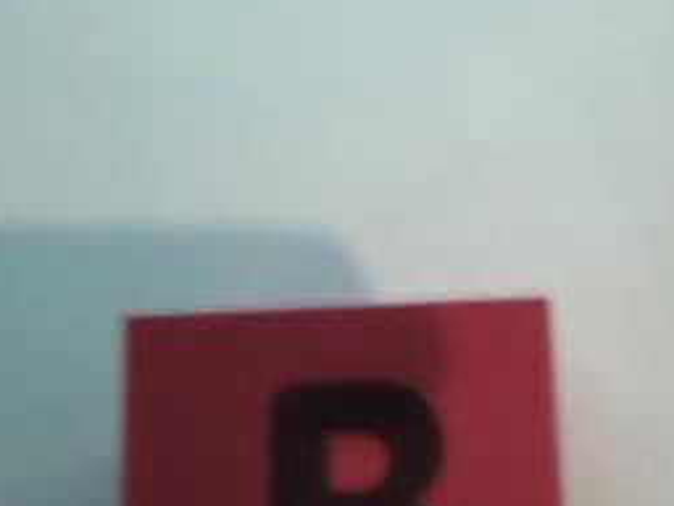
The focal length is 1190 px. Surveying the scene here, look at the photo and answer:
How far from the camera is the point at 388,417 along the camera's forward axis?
142mm

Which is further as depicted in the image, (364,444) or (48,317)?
(48,317)

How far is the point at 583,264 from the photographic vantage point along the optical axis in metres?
0.191

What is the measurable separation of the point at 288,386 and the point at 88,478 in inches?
2.55

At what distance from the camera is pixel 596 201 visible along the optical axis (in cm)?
19.1

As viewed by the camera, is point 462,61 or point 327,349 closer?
point 327,349

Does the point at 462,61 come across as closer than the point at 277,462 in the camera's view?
No

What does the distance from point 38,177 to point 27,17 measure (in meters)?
0.027

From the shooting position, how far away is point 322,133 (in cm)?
19.8

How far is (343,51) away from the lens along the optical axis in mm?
199

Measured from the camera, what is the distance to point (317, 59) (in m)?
0.200

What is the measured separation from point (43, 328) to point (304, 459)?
72 millimetres

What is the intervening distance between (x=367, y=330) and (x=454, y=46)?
71mm

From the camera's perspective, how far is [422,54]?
19.8 cm

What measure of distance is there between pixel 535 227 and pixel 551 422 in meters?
0.058

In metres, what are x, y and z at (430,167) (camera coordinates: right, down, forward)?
(0.015, -0.014, 0.195)

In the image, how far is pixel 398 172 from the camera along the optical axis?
19.6 cm

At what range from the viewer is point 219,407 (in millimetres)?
144

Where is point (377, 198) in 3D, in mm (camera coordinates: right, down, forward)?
(7, -9, 196)

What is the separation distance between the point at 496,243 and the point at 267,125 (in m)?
0.043

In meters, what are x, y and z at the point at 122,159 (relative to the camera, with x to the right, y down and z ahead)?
(-0.035, -0.015, 0.202)
